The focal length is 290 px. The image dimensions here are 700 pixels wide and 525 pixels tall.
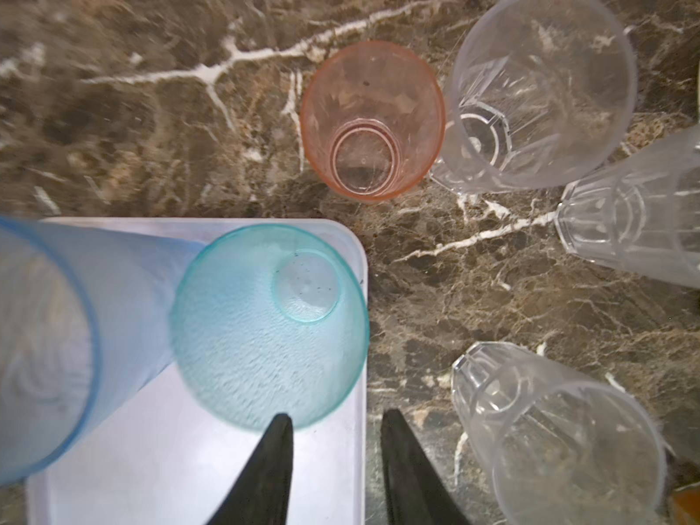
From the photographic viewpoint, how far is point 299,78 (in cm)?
22.3

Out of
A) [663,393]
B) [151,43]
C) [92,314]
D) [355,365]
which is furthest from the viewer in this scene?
[663,393]

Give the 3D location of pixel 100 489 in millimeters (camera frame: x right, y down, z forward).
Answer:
(-209, 177, 237)

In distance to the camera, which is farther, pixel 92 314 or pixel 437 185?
pixel 437 185

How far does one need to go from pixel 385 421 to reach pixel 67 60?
0.326 metres

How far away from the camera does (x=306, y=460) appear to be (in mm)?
238

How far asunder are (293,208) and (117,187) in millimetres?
141

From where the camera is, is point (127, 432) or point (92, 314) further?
point (127, 432)

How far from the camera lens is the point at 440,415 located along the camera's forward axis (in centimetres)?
24.1

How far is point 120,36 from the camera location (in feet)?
0.712

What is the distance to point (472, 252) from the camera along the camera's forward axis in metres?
0.233

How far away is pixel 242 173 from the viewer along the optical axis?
226 millimetres

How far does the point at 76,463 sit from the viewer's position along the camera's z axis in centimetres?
23.5

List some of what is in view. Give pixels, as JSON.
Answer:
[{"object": "teal glass", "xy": [268, 327]}]

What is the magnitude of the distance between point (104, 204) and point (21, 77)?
0.112m

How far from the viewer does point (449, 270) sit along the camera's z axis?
0.765 ft

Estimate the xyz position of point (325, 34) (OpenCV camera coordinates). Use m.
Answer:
(-0.019, -0.163, 0.222)
